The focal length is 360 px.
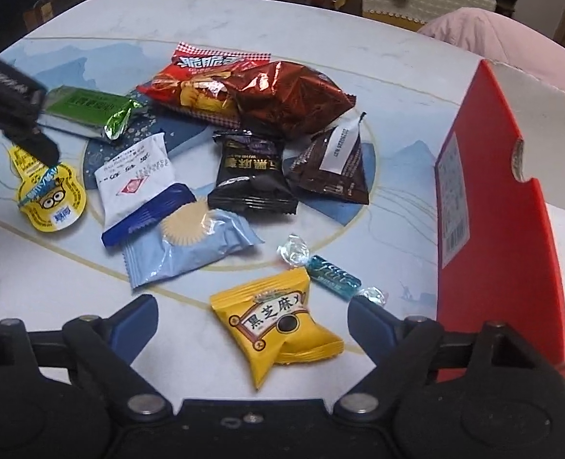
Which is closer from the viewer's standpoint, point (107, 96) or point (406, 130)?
point (107, 96)

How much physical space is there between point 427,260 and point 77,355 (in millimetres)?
222

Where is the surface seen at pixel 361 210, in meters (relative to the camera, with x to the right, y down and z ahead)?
(0.057, -0.013, 0.255)

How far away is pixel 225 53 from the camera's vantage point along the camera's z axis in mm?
338

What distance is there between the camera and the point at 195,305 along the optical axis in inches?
8.01

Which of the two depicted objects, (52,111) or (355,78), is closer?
(52,111)

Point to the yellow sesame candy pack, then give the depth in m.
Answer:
(279, 322), 0.179 m

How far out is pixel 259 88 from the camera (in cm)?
24.6

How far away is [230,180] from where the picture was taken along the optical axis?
0.730ft

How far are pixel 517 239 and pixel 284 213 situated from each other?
152mm

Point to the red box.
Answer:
(499, 235)

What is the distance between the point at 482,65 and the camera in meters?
0.200

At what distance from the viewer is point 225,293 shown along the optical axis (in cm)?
19.5

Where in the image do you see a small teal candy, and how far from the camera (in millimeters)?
[330,271], 212 millimeters

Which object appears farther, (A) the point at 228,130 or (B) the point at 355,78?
(B) the point at 355,78

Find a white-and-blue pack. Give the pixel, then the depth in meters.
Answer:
(139, 184), 0.217 meters

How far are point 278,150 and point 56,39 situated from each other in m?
0.413

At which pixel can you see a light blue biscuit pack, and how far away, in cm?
[185,247], 21.0 cm

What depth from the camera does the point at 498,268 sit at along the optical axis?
0.150 meters

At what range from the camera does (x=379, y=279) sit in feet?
0.735

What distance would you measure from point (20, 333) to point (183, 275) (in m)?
0.143

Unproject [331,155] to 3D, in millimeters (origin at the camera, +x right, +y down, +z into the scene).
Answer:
(33, -49, 239)
